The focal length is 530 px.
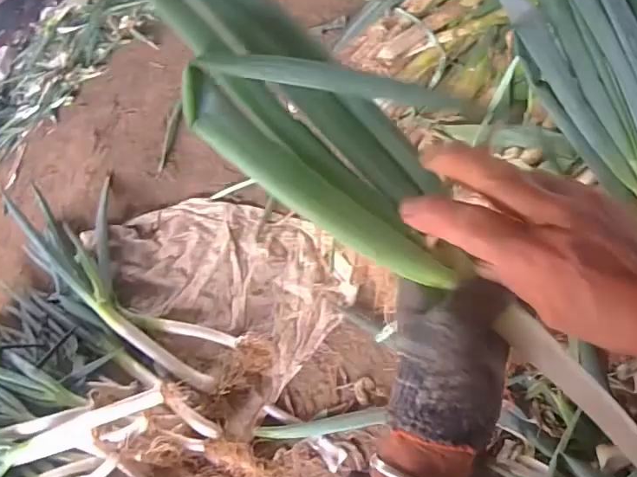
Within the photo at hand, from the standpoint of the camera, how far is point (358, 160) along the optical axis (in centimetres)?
32.0

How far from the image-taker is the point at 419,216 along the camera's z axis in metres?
0.26

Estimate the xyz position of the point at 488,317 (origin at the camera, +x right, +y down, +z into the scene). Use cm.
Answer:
(9.3, 4.3, 28.0)

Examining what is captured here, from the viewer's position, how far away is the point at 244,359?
0.93 metres

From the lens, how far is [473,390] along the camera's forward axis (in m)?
0.26

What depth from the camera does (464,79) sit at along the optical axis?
79.4cm

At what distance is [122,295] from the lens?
1198mm

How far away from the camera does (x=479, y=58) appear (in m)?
0.81

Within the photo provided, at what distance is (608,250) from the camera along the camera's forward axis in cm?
21.7

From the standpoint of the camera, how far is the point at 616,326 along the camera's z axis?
21.4 centimetres

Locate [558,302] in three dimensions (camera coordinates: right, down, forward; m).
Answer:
(0.111, 0.029, 0.228)

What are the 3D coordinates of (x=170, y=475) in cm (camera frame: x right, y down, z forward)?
(-28.2, 38.8, 84.1)
